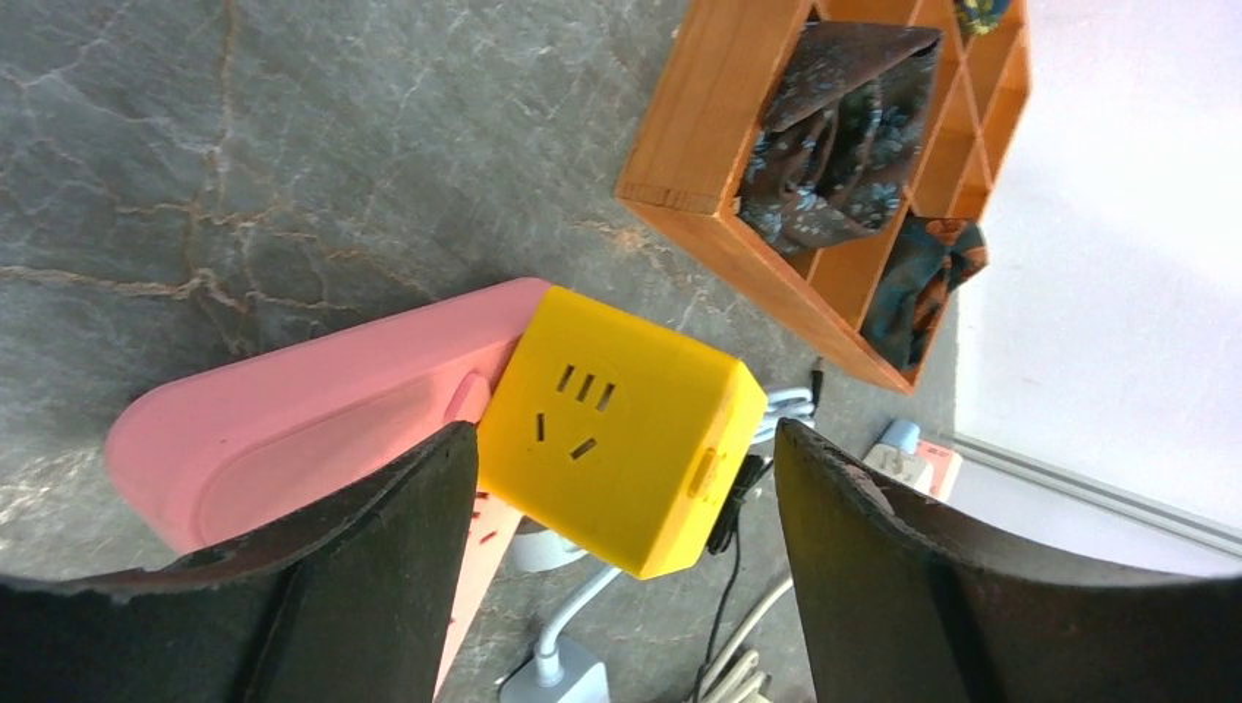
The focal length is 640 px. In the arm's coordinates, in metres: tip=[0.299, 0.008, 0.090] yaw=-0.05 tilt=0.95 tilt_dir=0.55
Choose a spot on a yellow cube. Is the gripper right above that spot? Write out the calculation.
Yellow cube: at (621, 425)
Where the gripper would land: (556, 403)
Error right in the picture ≈ 0.007 m
Error up in the picture ≈ -0.003 m
Picture right, in the arm's axes = (cos(yaw), sin(yaw)) = (cos(-0.05), sin(-0.05)) = (0.999, -0.050)
Picture up, in the arm's axes = (-sin(yaw), cos(yaw)) = (0.050, 0.999)
Move = error right × picture right + error up × picture up = 0.007 × (0.999, -0.050) + (-0.003) × (0.050, 0.999) = (0.007, -0.003) m
Goal = tip + move = (0.299, 0.008) + (0.007, -0.003) = (0.306, 0.005) m
Distance to move = √(0.007² + (-0.003)²) = 0.008 m
Lined up (within 0.02 m)? 0.008 < 0.02, so yes
